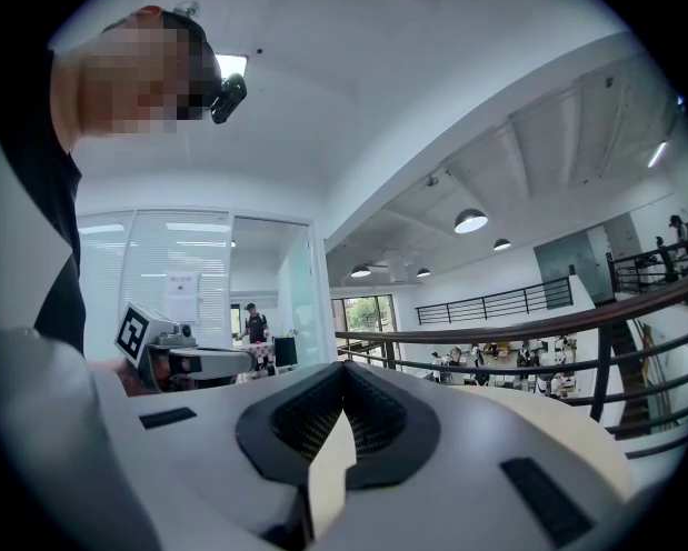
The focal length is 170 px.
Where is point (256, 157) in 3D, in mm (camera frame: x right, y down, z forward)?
(-1149, -1542, 1773)

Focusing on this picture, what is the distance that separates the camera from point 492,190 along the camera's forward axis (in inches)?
128.99

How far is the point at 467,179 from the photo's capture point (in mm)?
3046

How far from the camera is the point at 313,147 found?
2042mm

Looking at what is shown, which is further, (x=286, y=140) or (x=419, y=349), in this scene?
(x=419, y=349)

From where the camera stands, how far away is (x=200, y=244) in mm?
1310

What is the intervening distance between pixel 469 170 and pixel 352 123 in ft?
9.493

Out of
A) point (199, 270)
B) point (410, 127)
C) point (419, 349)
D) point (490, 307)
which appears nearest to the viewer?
point (410, 127)

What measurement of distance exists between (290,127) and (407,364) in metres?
2.890

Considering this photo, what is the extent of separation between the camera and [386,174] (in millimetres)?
1205

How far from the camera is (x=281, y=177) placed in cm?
191.1

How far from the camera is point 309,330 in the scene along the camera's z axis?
1953mm

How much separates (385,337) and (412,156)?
1.390 metres

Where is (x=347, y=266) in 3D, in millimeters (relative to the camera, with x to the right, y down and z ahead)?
(100, -283, 5000)

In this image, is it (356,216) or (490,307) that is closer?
(356,216)

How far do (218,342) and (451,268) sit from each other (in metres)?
7.093

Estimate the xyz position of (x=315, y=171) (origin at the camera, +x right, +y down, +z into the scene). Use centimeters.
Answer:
(-42.3, -150.9, 218.6)

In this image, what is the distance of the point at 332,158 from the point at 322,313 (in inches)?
82.03

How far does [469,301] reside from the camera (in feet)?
17.791

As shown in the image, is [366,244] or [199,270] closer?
[199,270]

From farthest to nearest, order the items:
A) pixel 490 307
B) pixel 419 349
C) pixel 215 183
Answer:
pixel 419 349 > pixel 490 307 > pixel 215 183

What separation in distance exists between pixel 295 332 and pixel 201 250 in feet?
5.362

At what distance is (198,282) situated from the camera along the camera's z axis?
1.236m
